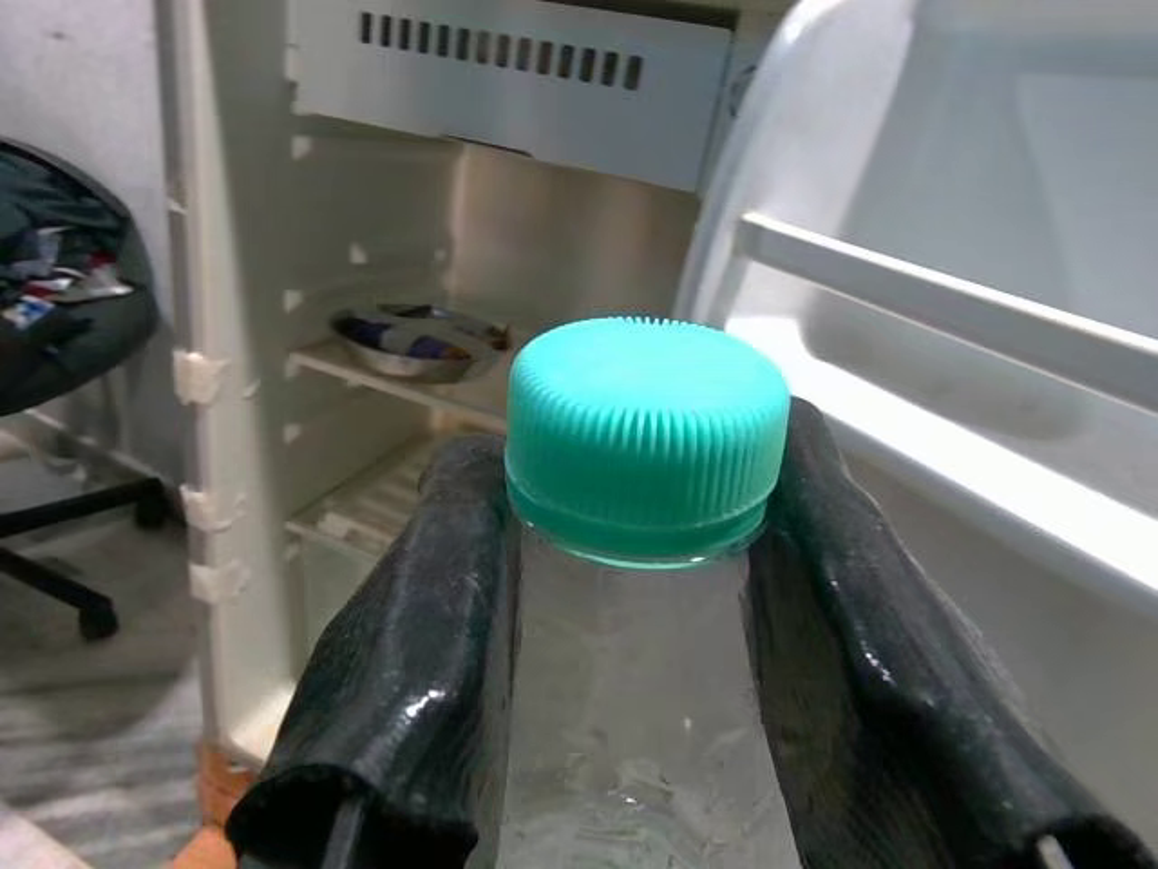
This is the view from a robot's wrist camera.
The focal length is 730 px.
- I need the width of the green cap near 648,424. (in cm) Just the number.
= 2.8
